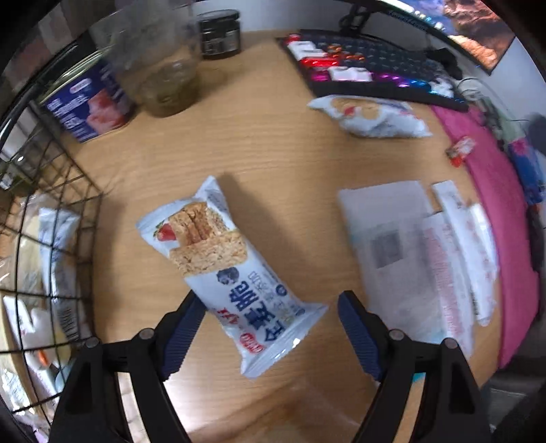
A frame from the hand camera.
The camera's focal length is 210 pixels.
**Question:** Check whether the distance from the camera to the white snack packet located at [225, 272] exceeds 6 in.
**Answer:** no

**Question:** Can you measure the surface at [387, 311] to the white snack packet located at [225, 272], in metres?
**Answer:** Close to 0.105 m.

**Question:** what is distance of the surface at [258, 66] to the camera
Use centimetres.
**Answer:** I'd estimate 19.1 cm.

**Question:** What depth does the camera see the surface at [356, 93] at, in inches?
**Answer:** It's roughly 6.8 in from the lens.

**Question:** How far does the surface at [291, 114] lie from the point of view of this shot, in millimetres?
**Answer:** 166 mm, roughly.

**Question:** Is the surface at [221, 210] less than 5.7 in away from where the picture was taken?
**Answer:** yes

